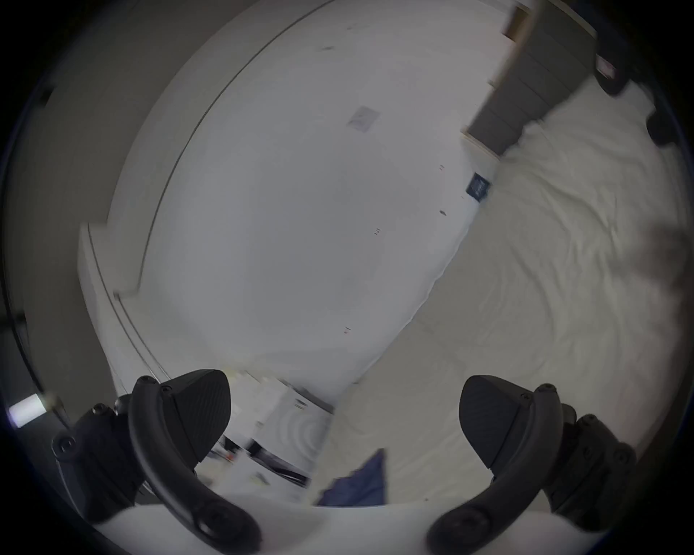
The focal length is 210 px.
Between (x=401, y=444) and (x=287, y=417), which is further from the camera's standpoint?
(x=287, y=417)

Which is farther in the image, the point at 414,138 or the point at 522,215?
the point at 414,138

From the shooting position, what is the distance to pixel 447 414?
1.189 feet

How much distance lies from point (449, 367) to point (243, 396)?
1.185 meters

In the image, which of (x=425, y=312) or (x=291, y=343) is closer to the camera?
(x=425, y=312)

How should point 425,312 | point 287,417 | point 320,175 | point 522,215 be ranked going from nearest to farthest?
point 522,215, point 425,312, point 287,417, point 320,175

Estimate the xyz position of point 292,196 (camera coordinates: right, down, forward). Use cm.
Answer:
(-37.9, -56.4, 131.2)

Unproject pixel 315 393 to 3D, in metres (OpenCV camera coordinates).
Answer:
(-0.254, 0.906, 1.433)

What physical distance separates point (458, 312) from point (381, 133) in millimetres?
1246

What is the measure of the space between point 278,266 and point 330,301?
0.445m

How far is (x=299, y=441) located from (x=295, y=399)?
0.334m

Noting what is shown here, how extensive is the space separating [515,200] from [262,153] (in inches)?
65.21

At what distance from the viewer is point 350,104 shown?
117.3 centimetres

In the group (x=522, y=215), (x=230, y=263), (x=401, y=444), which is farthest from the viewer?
(x=230, y=263)

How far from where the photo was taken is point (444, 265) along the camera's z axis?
3.840 ft

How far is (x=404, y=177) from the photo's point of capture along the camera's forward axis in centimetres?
118.0

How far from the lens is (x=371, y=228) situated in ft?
4.096

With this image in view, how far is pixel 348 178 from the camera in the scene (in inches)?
48.82

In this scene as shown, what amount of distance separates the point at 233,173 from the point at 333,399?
78.43 inches

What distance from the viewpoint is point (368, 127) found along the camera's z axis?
1177 millimetres

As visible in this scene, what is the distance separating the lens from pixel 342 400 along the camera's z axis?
1022mm

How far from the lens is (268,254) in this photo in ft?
4.531

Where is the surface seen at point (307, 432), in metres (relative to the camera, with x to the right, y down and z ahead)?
(-0.249, 0.959, 1.026)
